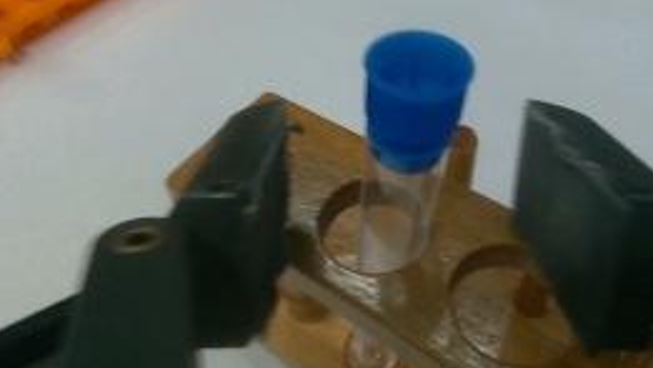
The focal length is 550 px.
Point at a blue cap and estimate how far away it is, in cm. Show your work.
Pixel: (419, 61)
Edge pixels: (419, 31), (419, 168)
Size in the image = 168 - 31 = 137 px
Actual size ≈ 2.2 cm
Distance = focal length · actual size / size in the image = 550 · 2.2 / 137 = 8.8 cm
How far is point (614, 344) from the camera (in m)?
0.071
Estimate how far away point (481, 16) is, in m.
0.291
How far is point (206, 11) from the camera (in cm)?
31.6
